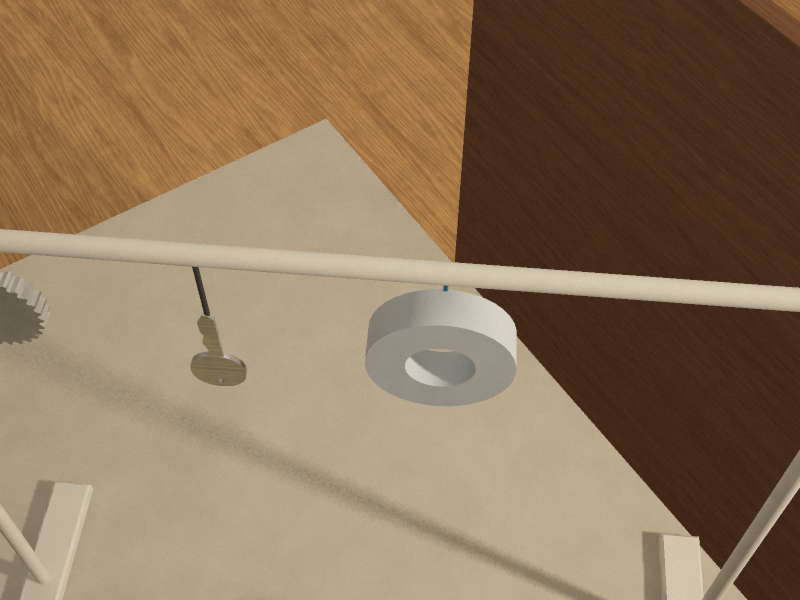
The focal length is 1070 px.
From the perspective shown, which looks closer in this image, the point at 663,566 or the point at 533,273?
the point at 533,273

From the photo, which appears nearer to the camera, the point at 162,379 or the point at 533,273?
the point at 533,273

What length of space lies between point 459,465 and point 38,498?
34.2 centimetres

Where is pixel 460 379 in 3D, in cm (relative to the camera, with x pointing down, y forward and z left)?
(3.7, 49.4, -2.8)

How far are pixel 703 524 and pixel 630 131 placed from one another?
49.6 centimetres

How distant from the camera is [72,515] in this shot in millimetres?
842

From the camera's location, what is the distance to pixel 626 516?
856 millimetres

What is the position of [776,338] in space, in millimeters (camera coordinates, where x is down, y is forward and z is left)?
(34, 958, -337)

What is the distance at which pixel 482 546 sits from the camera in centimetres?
84.1

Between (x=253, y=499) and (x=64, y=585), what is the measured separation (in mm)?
156

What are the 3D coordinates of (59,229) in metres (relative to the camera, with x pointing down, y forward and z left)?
(-0.147, 2.232, 0.710)

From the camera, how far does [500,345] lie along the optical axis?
46.4 cm

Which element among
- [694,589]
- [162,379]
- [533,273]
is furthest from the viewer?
[162,379]

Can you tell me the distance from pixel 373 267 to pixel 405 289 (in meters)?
0.53

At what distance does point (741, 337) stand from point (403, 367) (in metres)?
0.61

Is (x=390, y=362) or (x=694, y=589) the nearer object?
(x=390, y=362)

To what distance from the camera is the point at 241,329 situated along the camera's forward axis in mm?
959

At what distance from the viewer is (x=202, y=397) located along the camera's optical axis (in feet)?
3.01

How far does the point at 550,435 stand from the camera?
898 mm

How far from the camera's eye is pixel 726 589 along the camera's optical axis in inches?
27.45

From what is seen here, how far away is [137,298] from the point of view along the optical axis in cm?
97.9

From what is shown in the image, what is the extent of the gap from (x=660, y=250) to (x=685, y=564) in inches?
13.52

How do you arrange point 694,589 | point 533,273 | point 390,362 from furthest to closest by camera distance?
point 694,589, point 390,362, point 533,273
